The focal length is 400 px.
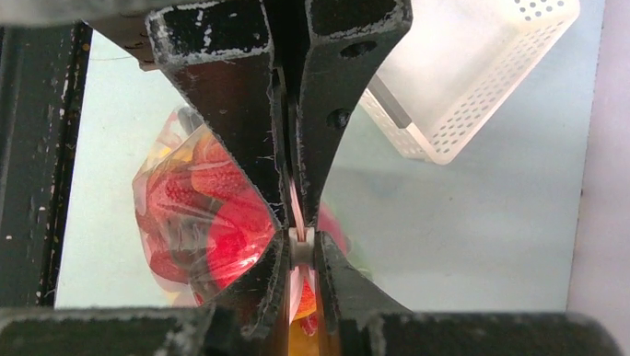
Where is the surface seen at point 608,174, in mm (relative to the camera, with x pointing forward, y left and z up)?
(610, -447, 5)

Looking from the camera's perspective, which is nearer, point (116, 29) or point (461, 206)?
point (116, 29)

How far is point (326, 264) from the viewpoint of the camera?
10.5cm

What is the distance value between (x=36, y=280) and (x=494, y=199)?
569mm

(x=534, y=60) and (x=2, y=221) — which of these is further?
(x=534, y=60)

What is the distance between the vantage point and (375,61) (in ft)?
0.30

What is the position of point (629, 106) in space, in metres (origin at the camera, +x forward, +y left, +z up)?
(0.598, -0.467, 0.106)

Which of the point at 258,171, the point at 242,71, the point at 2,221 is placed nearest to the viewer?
the point at 242,71

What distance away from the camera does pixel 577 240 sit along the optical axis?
0.64m

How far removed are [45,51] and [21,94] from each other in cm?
4.8

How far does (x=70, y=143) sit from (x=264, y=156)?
1.158 ft

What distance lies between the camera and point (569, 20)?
0.51 m

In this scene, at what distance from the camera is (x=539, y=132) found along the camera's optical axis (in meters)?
0.60

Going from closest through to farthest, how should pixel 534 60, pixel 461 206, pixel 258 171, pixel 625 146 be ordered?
pixel 258 171, pixel 534 60, pixel 461 206, pixel 625 146

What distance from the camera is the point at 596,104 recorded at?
25.34 inches

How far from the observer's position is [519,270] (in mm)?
591

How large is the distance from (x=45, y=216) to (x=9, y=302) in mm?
87

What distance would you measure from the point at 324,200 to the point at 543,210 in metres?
0.36

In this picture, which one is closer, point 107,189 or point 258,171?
point 258,171

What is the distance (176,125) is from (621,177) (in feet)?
2.06

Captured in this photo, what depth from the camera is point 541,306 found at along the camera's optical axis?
0.61 metres

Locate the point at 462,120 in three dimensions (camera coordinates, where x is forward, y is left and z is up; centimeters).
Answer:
(49.1, -18.0, 6.9)

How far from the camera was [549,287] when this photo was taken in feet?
2.01
